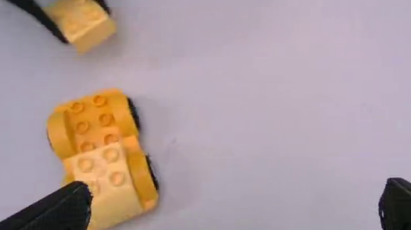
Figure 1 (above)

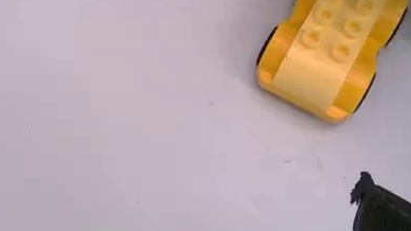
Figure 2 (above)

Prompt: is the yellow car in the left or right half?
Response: Right.

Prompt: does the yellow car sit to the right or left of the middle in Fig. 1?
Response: Left.

